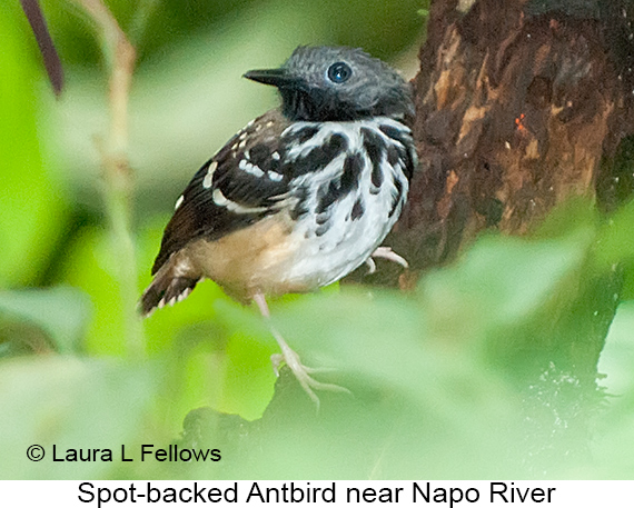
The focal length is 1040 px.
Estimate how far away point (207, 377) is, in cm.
27.1
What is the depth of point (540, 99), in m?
0.257
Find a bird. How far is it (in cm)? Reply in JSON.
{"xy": [296, 189], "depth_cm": 25.7}
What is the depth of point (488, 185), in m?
0.260
